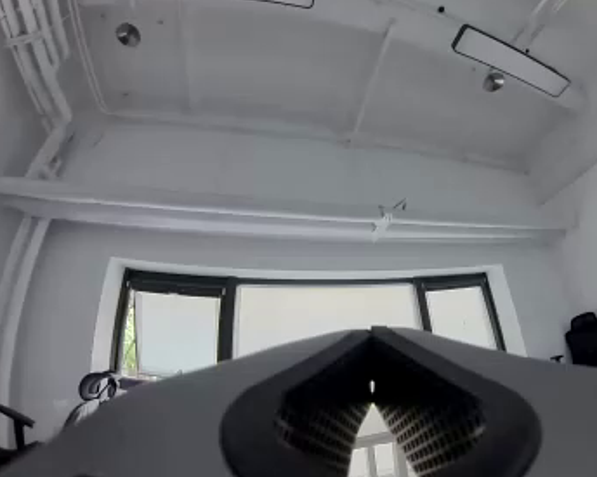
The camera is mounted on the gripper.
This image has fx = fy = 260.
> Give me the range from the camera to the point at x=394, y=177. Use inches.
92.3 in
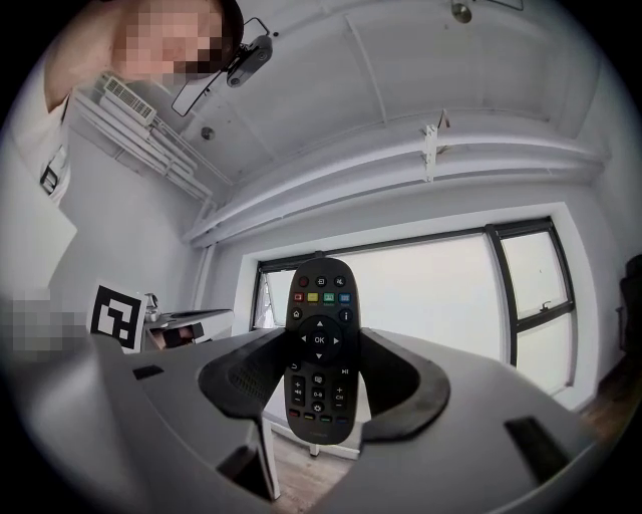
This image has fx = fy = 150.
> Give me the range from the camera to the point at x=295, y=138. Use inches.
67.5 in
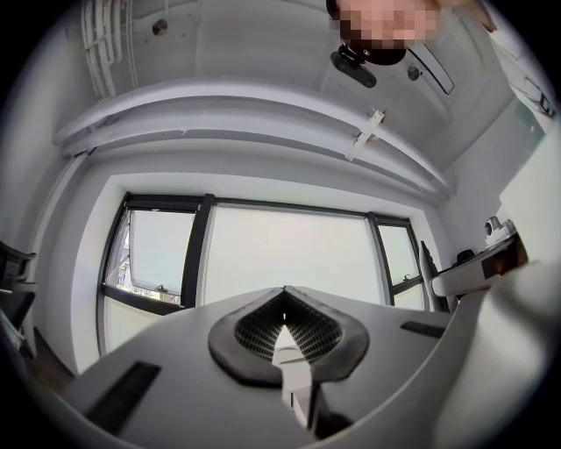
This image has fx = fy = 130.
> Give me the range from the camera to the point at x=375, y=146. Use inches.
33.8 in
